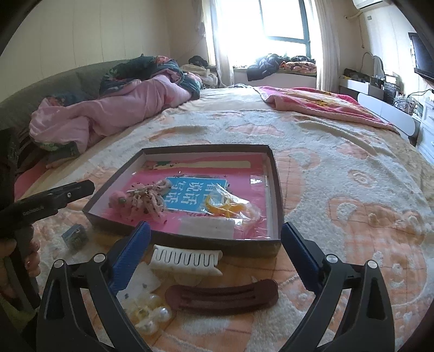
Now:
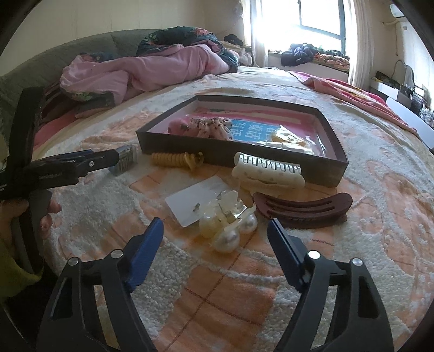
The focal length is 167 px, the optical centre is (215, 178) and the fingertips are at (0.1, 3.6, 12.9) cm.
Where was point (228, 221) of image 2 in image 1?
[142, 316]
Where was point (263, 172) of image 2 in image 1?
[175, 269]
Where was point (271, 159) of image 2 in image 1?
[189, 248]
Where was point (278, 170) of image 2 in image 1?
[190, 265]
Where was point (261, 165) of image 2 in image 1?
[173, 261]
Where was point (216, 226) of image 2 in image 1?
[133, 319]
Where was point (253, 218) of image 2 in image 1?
[166, 312]
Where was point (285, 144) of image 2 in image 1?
[214, 218]
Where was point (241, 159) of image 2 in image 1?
[154, 256]
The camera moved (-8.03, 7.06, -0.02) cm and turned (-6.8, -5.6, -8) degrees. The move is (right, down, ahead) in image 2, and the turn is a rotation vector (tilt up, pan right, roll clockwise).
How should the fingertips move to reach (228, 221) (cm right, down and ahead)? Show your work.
In image 1: (142, 316)
Lens distortion: too large to triangulate
Depth by eye: about 12.0 cm
Right of the camera = (x - centre x) * depth / focal length = (228 - 215) * 12.0 / 167 = 0.9 cm
Down from the camera = (y - centre y) * depth / focal length = (221 - 178) * 12.0 / 167 = 3.1 cm
From the fingertips = (right, down, depth) - fingertips = (0.9, 3.1, 12.0) - (0.1, 3.6, 12.9) = (0.8, -0.5, -0.9) cm
Between the fingers? yes
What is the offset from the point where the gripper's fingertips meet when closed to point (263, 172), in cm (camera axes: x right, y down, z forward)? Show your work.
In image 1: (175, 269)
Lens distortion: too large to triangulate
Depth by eye: about 15.4 cm
Right of the camera: about 4.6 cm
Down from the camera: about -0.5 cm
From the fingertips = (right, down, depth) - fingertips = (4.6, -0.5, 15.4) - (0.1, 3.6, 12.9) = (4.5, -4.1, 2.5) cm
Between the fingers? no
